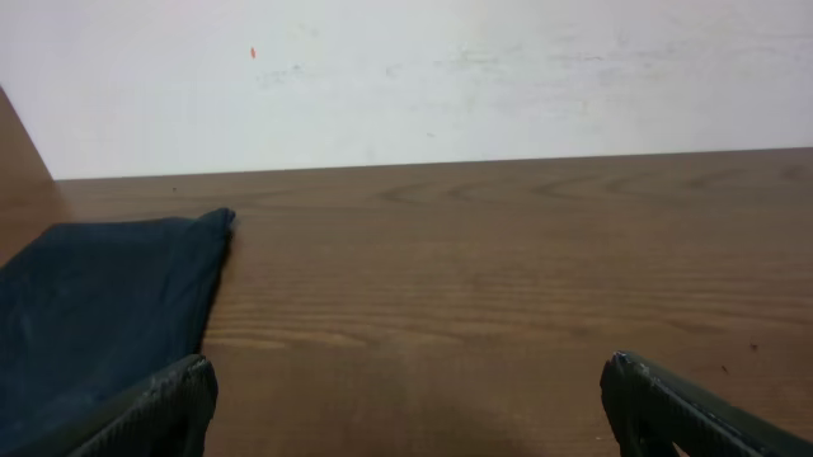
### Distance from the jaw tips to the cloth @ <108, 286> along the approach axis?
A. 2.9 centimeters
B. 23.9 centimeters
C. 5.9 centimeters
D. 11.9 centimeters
B. 23.9 centimeters

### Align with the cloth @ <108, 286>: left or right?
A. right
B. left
B. left

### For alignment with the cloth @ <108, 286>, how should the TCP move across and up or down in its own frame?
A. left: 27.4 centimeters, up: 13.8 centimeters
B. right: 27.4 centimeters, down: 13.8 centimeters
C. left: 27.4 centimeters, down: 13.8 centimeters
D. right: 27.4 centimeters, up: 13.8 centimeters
C. left: 27.4 centimeters, down: 13.8 centimeters

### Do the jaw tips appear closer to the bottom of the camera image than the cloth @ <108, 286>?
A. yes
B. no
A. yes

